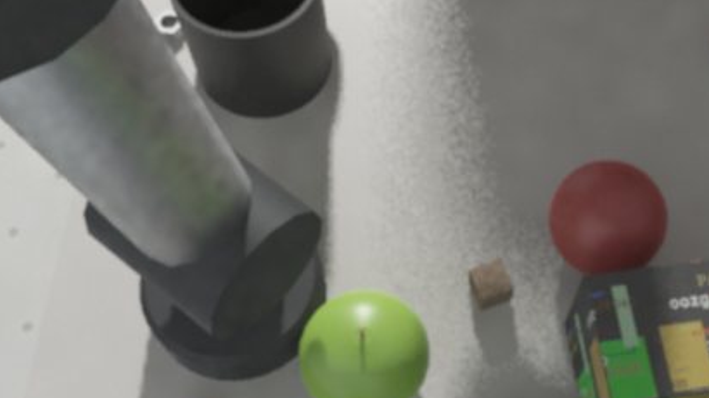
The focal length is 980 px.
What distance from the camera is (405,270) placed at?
560 mm

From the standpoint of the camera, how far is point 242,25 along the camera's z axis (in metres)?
0.64

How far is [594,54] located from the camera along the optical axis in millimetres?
617

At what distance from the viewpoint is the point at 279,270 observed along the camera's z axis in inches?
18.26

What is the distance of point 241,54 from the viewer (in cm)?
54.8

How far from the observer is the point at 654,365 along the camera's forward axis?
450 millimetres

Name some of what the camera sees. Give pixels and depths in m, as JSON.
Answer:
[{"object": "block", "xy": [490, 284], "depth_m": 0.533}]

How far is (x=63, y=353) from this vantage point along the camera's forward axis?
55.2 centimetres

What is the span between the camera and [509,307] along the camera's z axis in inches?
21.52
